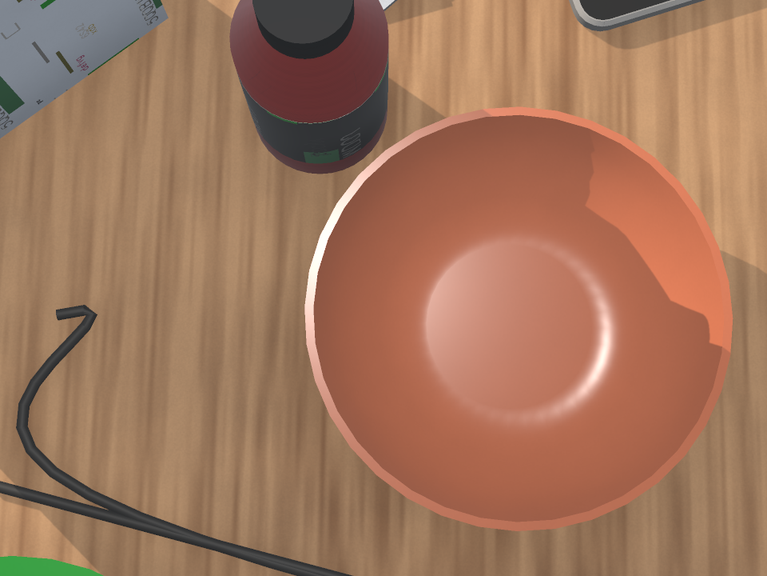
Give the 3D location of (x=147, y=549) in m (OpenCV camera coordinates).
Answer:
(-0.085, 0.094, 0.447)

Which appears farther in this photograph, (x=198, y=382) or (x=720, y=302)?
(x=198, y=382)

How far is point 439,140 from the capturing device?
439mm

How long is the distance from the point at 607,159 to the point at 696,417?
9.6 cm

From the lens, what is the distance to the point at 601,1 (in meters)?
0.473

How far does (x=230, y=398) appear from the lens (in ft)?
1.495

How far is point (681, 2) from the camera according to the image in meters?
0.474

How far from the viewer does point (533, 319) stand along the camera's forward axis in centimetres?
45.7

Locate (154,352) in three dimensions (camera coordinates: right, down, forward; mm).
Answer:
(-84, 24, 458)

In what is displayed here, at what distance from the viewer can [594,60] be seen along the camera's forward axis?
1.567 feet

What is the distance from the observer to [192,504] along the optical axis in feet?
1.474

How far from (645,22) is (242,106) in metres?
0.159

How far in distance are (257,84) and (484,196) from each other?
10.6 cm

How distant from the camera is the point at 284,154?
0.454 m

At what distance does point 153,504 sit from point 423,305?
0.400ft

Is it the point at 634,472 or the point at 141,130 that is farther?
the point at 141,130
